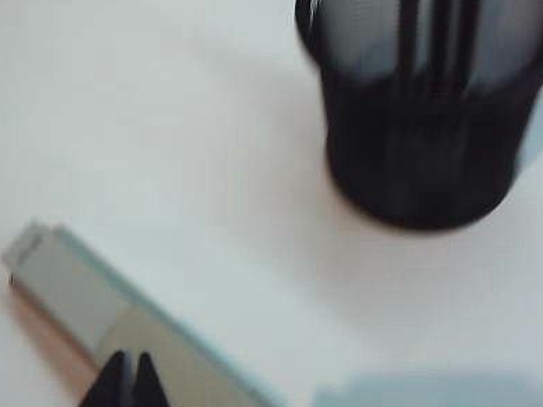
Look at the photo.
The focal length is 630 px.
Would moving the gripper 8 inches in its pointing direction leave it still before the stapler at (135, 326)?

no

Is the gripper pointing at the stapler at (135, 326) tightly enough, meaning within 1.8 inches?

no

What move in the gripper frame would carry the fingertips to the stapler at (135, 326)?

0.5 inches to the left, then 4.1 inches down, then 3.9 inches forward

